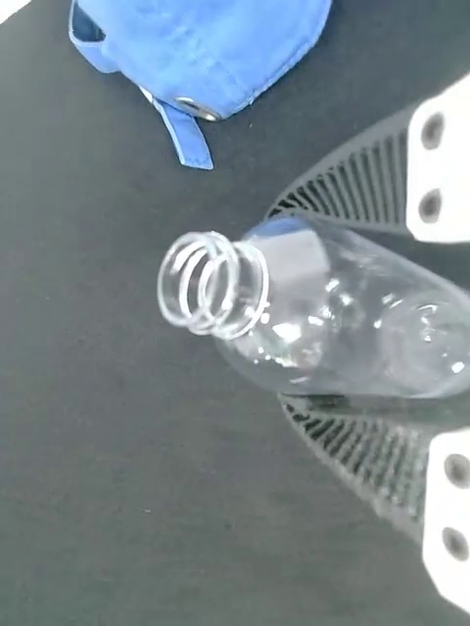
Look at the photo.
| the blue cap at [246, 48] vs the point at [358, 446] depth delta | 10 cm |
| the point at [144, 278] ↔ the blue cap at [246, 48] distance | 11 cm |
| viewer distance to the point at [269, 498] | 17 cm |
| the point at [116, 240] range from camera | 22 cm |
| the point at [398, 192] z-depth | 9 cm |
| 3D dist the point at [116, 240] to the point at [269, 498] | 14 cm |
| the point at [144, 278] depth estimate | 21 cm |
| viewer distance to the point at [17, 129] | 26 cm |
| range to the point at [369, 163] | 9 cm |
